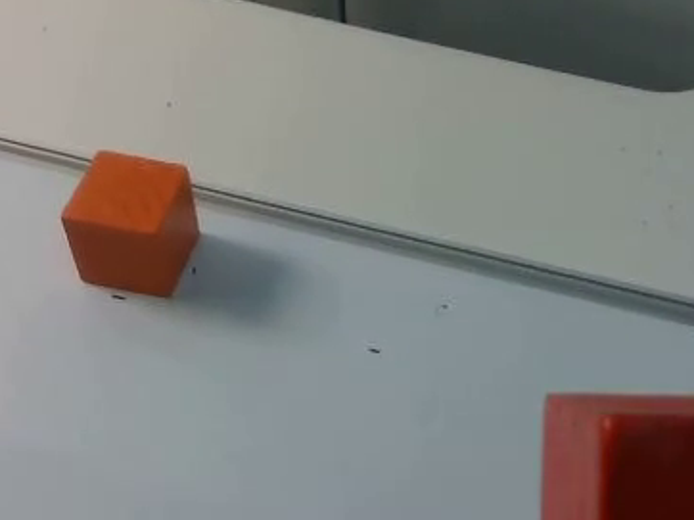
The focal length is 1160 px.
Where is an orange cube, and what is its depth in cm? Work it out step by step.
Location: (131, 213)
Opposite edges: (64, 211), (198, 236)
Size in the image = √((198 − 64)² + (236 − 211)²) = 136 px
Real size ≈ 7.4 cm
Depth = focal length × real size / size in the image = 1160 × 7.4 / 136 = 63.1 cm
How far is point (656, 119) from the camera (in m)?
0.697
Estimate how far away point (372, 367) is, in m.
0.589
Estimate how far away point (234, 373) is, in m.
0.588
